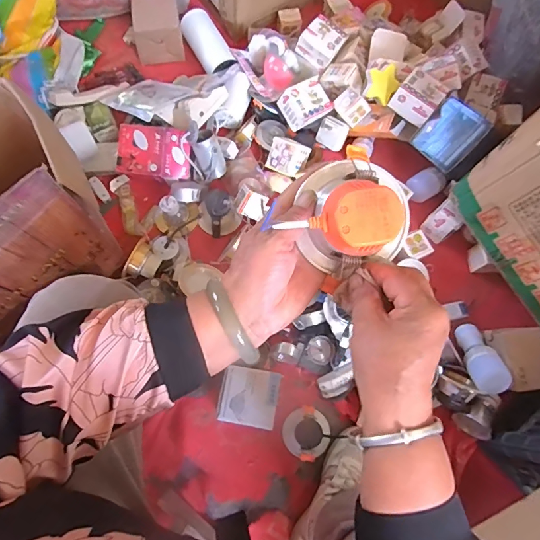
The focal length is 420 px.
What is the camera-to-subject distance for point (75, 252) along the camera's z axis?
0.660 metres

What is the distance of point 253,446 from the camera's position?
30.77 inches

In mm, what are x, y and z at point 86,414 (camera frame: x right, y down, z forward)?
(-134, 105, 297)

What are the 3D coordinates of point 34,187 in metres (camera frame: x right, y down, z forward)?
(-0.273, -0.095, 0.466)

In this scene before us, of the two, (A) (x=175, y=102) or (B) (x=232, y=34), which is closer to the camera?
(A) (x=175, y=102)

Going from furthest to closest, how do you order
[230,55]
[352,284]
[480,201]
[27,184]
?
[230,55], [480,201], [27,184], [352,284]

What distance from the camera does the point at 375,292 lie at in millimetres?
320

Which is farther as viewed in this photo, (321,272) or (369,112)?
(369,112)

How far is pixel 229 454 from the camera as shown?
768 millimetres

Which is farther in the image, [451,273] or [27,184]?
[451,273]

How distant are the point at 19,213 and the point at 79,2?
0.762 m

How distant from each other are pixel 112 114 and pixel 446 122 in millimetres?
716

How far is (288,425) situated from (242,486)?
0.445ft

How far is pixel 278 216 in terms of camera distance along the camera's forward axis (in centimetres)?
33.9

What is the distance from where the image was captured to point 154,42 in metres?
0.982

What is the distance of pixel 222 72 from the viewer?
0.953 m

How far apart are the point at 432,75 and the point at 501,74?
24.4 centimetres

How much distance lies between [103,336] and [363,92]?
2.574 feet

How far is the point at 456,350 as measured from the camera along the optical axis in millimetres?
797

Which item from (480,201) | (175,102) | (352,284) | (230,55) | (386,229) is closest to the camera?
(386,229)

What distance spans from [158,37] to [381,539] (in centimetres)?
107.0

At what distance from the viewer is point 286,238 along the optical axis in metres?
0.318

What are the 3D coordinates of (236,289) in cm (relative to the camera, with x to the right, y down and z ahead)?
(-2.6, 1.5, 31.9)
